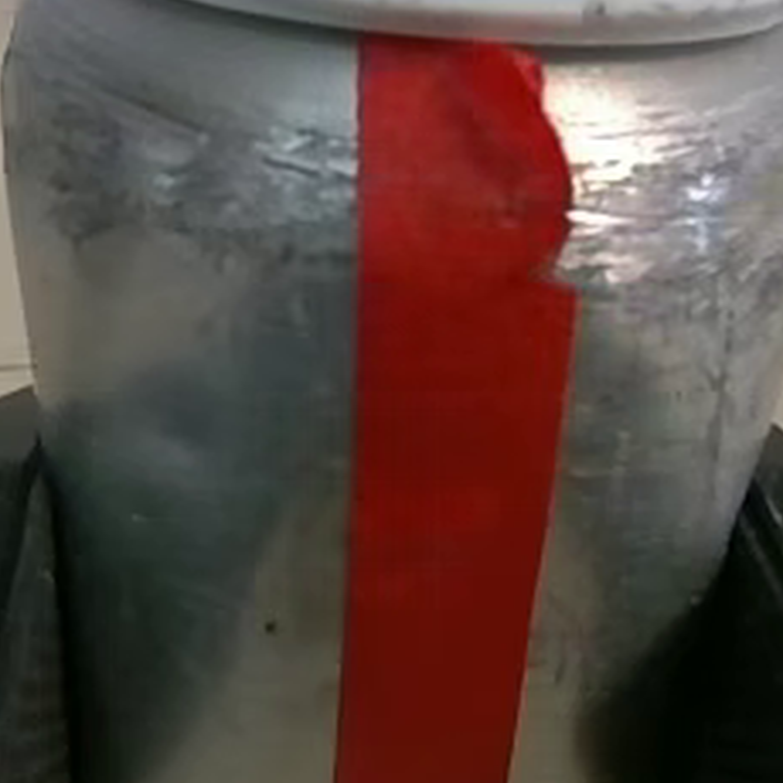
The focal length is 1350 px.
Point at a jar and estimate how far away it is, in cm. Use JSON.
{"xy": [427, 376], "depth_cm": 6.0}
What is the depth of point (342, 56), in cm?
5.9
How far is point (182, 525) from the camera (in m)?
0.066
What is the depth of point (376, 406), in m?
0.060
